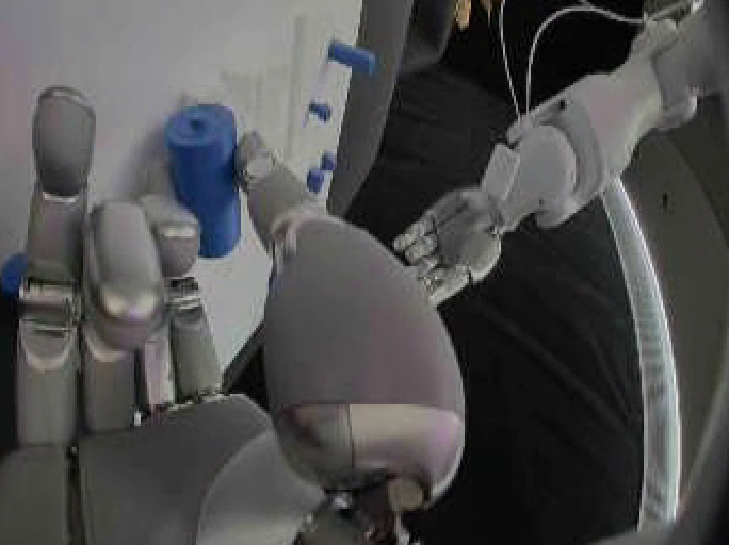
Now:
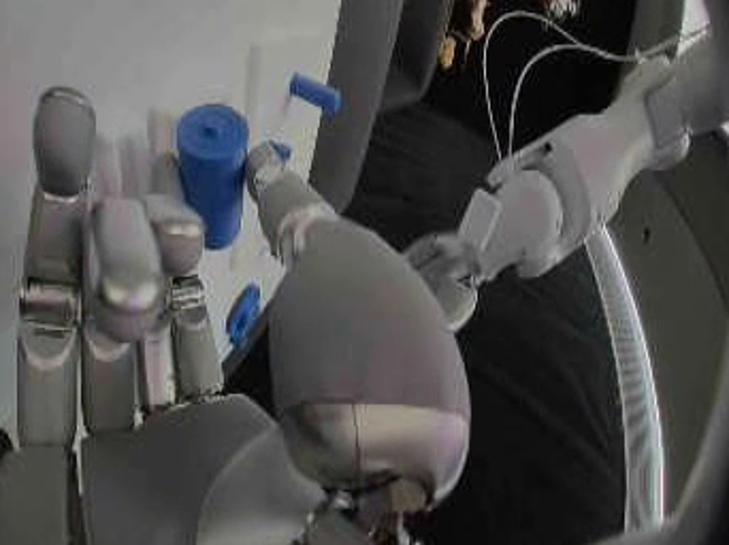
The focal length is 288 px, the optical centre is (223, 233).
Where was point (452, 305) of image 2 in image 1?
[477, 255]
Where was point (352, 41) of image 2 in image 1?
[375, 7]
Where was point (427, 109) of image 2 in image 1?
[444, 71]
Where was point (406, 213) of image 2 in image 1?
[427, 174]
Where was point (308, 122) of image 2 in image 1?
[340, 86]
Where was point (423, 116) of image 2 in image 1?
[440, 78]
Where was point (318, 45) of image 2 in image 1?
[348, 14]
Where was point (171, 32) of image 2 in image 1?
[237, 7]
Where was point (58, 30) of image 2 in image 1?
[152, 3]
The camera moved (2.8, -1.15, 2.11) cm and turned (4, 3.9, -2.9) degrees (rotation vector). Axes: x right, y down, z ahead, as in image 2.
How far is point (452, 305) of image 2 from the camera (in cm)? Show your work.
In image 1: (477, 255)
Lens distortion: too large to triangulate
Estimated depth ≈ 24.2 cm
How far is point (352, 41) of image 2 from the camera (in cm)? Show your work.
In image 1: (375, 7)
Lens distortion: too large to triangulate
Estimated depth ≈ 32.7 cm
